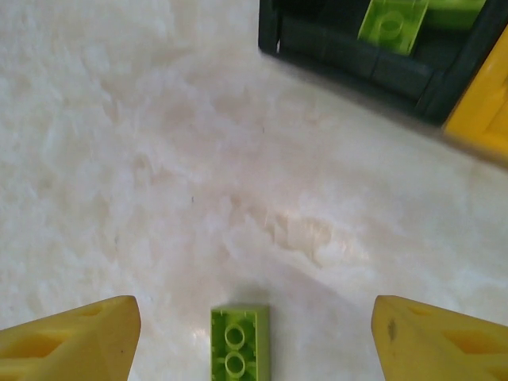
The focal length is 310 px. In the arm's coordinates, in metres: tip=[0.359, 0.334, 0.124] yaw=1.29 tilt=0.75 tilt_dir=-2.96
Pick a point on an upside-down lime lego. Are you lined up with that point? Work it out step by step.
Upside-down lime lego: pixel (240, 344)
Where the gripper would land, going straight down: (323, 283)
Offset right in the image ~ -0.047 m
Offset up in the image ~ -0.034 m
Image right, in the arm's axes = (cos(yaw), sin(yaw)) = (cos(1.29), sin(1.29)) = (0.277, 0.961)
Image up, in the arm's axes = (-sin(yaw), cos(yaw)) = (-0.961, 0.277)
Move = offset right * image right + offset up * image up = -0.047 * (0.277, 0.961) + (-0.034) * (-0.961, 0.277) = (0.020, -0.055) m
Goal = tip + move = (0.359, 0.334) + (0.020, -0.055) = (0.379, 0.279) m
Distance to move = sqrt(0.020**2 + (-0.055)**2) = 0.059 m
Lined up (within 0.02 m)? 0.059 >= 0.02, so no
